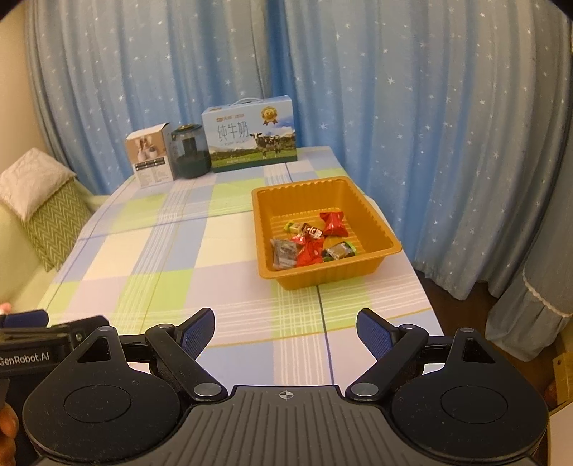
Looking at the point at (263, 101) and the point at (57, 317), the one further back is the point at (263, 101).
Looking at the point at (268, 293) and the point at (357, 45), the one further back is the point at (357, 45).
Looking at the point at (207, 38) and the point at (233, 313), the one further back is the point at (207, 38).
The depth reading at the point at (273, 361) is 33.3cm.
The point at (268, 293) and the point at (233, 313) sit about 6.5cm from each other.
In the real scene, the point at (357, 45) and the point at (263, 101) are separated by 39.5cm, point to point.
